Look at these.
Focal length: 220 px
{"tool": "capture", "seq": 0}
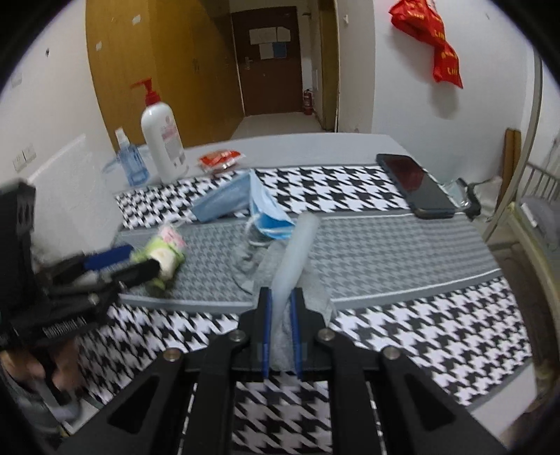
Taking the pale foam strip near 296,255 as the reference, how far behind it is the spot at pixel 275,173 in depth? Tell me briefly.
Approximately 198 millimeters.

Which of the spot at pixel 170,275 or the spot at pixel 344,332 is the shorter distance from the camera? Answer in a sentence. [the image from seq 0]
It looks like the spot at pixel 344,332 is nearer.

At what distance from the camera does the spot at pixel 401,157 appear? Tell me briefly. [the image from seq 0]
Estimated at 329 millimeters.

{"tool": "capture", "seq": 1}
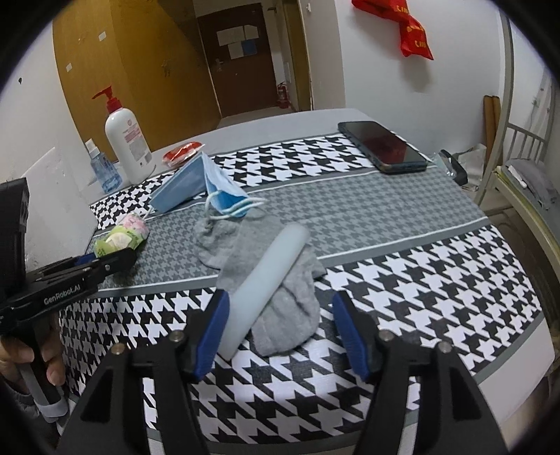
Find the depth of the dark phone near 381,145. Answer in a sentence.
The camera is 255 millimeters from the dark phone near 381,145.

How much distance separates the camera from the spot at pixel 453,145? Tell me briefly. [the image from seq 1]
Looks like 1195 millimeters.

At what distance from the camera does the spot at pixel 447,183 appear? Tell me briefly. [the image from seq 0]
Estimated at 1213 millimeters.

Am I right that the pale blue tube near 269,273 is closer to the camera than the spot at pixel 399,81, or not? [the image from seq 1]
yes

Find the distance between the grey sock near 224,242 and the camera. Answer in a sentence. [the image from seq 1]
It's roughly 182 millimeters from the lens.

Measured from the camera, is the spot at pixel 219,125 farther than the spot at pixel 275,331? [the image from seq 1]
yes

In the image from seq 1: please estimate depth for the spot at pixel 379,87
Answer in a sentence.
The depth is 946 millimeters.

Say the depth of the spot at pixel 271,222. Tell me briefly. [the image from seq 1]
Estimated at 183 millimeters.

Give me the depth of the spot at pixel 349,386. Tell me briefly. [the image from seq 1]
Looks like 99 millimeters.

